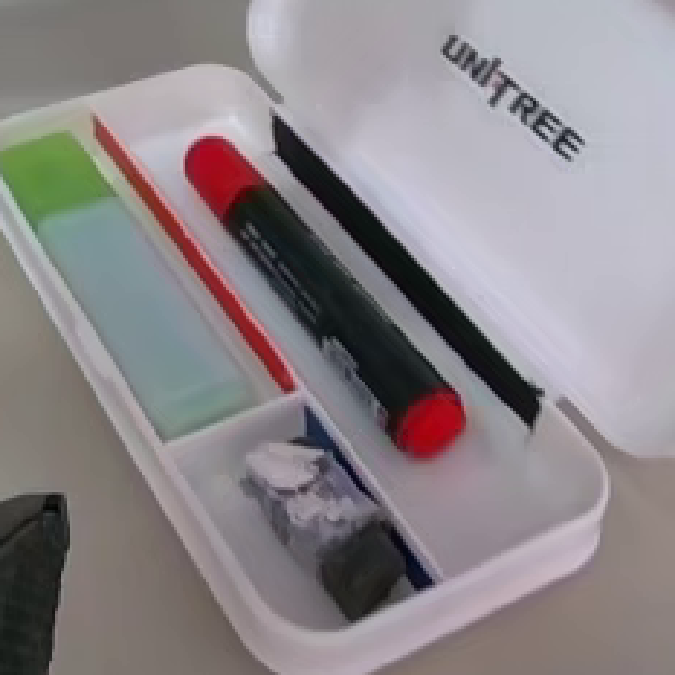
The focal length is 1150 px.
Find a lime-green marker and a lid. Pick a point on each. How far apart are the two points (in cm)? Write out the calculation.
Lime-green marker: at (183, 372), depth ≈ 27.2 cm
Lid: at (609, 154), depth ≈ 25.2 cm
Gap across the image ≈ 10.7 cm
Depth gap = 27.2 − 25.2 = 2.0 cm
Distance = √(gap across the image² + depth gap²) = √(10.7² + 2.0²) = 10.9 cm
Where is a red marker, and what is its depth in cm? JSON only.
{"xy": [404, 386], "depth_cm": 26.3}
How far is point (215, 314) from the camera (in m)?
0.293
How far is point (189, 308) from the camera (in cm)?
28.6
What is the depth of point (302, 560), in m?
0.252
